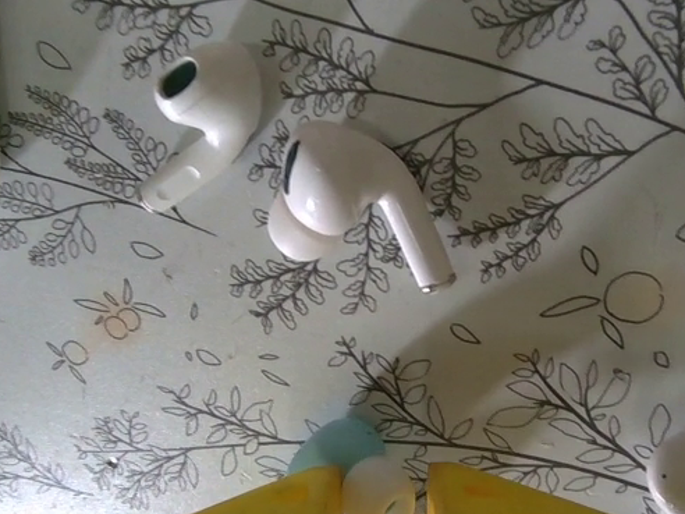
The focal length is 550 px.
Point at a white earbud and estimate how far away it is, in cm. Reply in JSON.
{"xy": [212, 92], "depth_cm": 7.7}
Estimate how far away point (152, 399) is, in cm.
11.3
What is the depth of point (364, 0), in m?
0.082
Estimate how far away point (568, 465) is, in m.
0.098
